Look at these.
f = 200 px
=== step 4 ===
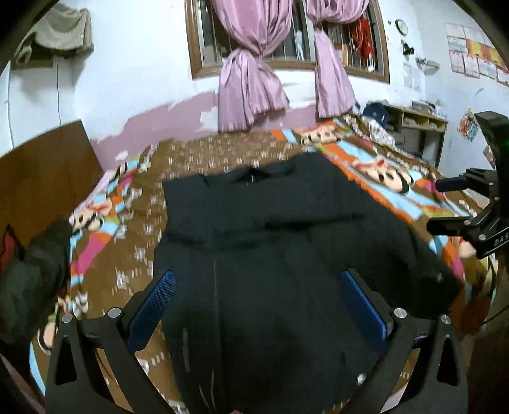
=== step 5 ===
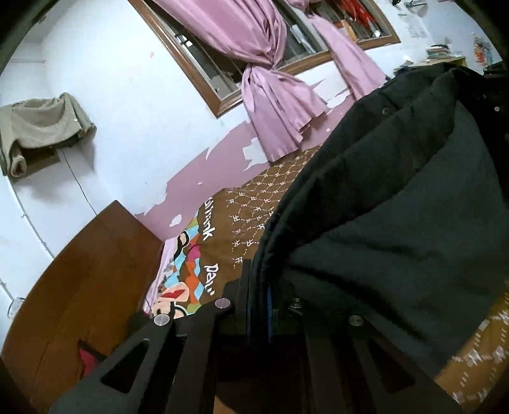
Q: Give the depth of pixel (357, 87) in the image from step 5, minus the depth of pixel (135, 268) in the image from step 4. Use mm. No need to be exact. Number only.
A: 644
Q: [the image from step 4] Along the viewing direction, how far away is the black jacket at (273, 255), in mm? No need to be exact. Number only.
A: 310
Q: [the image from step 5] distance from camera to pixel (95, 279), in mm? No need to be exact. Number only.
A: 618
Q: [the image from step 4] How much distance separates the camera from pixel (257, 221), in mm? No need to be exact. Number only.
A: 349
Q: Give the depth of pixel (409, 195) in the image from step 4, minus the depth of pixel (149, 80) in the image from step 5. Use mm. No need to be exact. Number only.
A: -280
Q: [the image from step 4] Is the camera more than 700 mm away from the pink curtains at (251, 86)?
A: yes
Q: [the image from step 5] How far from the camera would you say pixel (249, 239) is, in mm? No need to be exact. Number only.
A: 611
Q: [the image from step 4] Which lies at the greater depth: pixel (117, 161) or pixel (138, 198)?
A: pixel (117, 161)
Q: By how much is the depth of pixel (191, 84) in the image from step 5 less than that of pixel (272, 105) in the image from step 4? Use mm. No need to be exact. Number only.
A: 234
